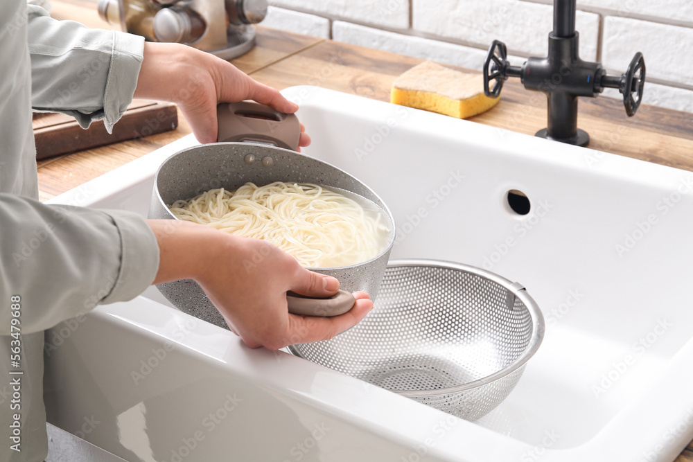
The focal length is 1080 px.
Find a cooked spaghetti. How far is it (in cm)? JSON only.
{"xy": [294, 221], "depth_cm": 88.7}
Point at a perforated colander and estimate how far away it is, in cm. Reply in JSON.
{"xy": [439, 336], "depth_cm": 95.1}
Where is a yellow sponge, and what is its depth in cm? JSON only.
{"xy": [441, 91], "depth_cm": 109.1}
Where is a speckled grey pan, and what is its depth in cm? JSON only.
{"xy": [259, 172], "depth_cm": 92.8}
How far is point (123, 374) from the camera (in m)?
0.78
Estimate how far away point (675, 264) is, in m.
0.91
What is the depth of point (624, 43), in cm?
114.0
